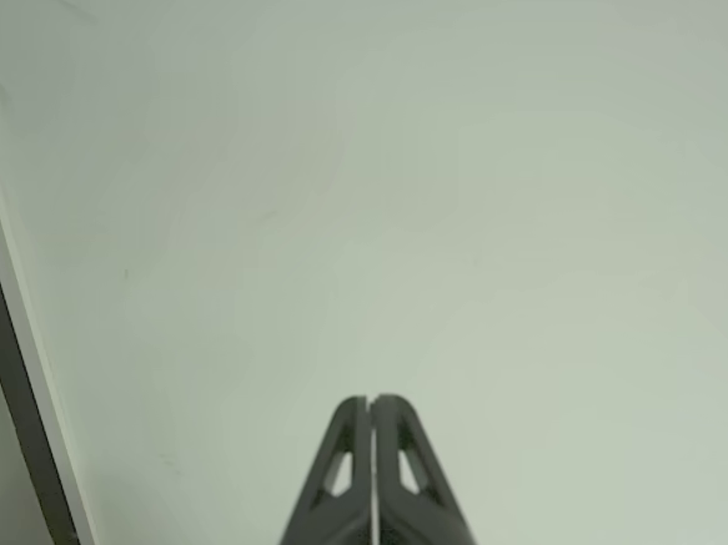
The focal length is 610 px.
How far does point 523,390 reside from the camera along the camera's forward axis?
785 mm

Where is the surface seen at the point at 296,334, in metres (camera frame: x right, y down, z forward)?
(-0.084, 0.079, 0.763)

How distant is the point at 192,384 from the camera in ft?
2.597

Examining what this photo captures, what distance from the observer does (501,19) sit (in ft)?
2.093

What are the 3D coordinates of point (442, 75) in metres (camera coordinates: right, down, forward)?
(0.081, -0.199, 0.657)

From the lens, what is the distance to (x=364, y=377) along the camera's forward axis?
781 millimetres

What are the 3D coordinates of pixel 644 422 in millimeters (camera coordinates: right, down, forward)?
(379, 201, 795)

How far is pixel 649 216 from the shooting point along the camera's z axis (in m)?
0.704

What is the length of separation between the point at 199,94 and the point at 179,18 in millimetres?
72

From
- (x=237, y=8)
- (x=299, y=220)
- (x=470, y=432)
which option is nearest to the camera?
(x=237, y=8)

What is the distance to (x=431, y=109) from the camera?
2.192 ft

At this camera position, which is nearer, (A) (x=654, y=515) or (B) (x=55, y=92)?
(B) (x=55, y=92)

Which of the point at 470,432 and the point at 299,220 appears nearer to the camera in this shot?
the point at 299,220

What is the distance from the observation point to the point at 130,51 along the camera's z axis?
0.654 meters

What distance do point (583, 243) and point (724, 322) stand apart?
213 millimetres

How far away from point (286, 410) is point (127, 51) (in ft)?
1.502

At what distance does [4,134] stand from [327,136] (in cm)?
35.6

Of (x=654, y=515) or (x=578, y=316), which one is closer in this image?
(x=578, y=316)

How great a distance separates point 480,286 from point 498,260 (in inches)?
1.49

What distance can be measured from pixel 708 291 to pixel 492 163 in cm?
31.0

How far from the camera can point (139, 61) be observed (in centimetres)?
65.7

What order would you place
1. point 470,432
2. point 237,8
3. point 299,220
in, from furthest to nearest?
point 470,432, point 299,220, point 237,8

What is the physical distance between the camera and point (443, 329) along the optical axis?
75.7 centimetres
